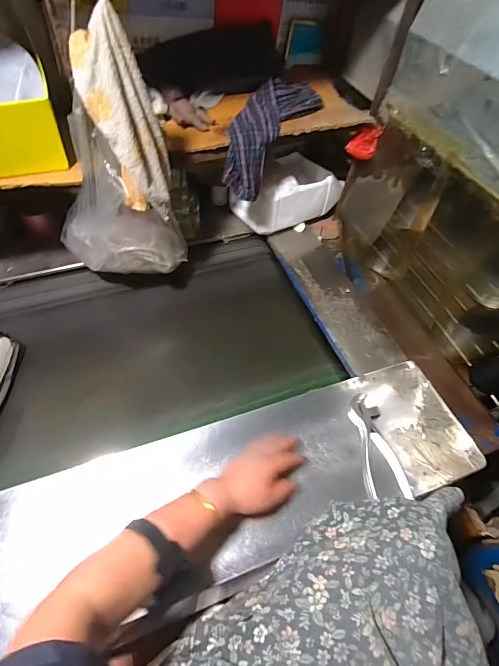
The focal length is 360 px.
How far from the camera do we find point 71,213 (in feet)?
2.354

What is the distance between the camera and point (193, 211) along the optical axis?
2.857ft

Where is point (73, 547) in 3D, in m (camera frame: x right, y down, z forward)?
(-0.256, 0.310, 0.520)

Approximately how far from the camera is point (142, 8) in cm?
67.1

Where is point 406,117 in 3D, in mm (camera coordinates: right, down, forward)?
(313, -430, 717)

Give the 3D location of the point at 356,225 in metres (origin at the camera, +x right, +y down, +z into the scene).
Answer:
(0.298, -0.300, 1.006)

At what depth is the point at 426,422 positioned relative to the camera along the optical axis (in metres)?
0.672

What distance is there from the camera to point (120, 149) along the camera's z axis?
21.18 inches

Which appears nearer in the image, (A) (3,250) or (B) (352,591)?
(B) (352,591)

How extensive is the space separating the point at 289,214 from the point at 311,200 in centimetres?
7.2

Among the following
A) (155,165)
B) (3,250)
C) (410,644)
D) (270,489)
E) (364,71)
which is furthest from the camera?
(3,250)

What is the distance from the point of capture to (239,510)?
1.569 ft

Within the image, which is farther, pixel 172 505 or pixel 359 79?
pixel 359 79

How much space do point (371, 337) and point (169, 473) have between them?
1.613 ft

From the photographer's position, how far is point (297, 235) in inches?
38.88

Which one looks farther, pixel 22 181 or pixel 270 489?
pixel 22 181

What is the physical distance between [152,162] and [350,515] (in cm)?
62.8

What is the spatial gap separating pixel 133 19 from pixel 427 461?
982 mm

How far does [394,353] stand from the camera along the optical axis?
29.99 inches

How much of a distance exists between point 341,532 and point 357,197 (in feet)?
2.602

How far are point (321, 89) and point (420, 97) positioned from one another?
26.2 centimetres

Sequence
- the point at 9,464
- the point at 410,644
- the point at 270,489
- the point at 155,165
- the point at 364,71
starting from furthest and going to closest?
the point at 364,71
the point at 9,464
the point at 155,165
the point at 270,489
the point at 410,644

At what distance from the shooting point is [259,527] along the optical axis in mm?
549
